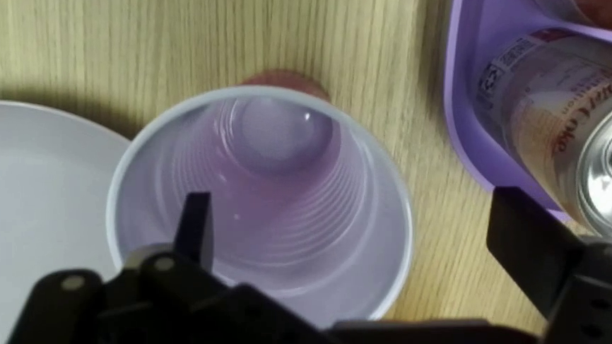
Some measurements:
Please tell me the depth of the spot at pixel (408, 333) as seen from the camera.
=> Looks like 9.9 cm.
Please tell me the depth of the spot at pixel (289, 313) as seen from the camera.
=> Looks like 9.3 cm.
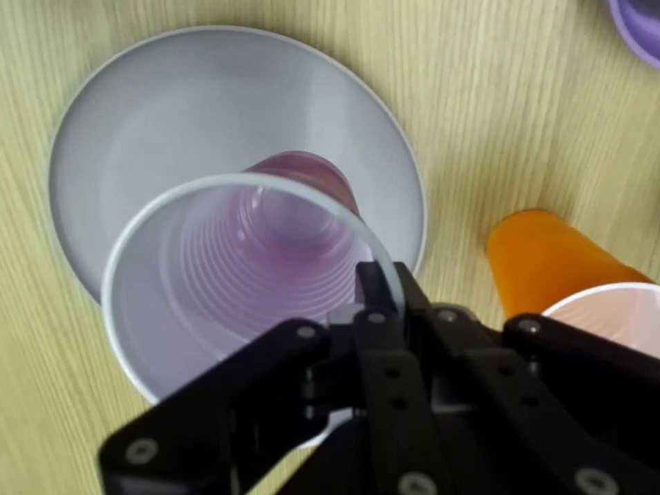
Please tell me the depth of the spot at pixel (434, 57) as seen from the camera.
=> Looks like 31.0 cm.
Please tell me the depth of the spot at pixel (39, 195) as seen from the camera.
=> Looks like 35.8 cm.
